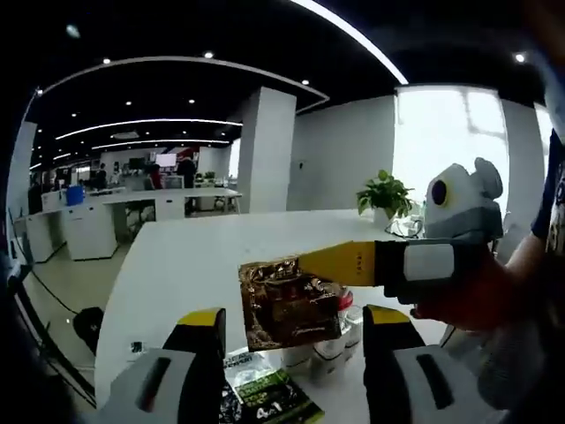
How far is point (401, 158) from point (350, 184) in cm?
88.9

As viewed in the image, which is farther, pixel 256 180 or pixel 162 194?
pixel 256 180

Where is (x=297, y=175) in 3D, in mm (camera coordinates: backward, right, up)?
(-3680, 120, 957)

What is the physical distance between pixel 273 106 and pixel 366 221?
2.381 m

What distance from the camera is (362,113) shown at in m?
2.396

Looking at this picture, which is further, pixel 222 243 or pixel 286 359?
pixel 222 243

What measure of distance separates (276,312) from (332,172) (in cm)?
308.1

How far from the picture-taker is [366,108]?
7.621 ft

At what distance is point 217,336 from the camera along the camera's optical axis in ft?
0.232

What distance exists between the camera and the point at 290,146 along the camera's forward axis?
2.873m

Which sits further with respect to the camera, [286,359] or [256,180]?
[256,180]

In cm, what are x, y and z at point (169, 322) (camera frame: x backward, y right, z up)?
(-25.6, -22.8, -18.7)

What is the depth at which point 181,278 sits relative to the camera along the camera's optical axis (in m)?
0.406

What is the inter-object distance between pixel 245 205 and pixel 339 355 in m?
2.829

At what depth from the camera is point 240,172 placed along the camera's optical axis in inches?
117.93

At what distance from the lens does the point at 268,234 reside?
2.700 ft

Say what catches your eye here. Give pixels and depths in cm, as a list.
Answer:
- white desk [194,265]: 48.4 cm
- shiny gold packet [287,305]: 10.4 cm

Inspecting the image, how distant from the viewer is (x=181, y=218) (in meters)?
2.034
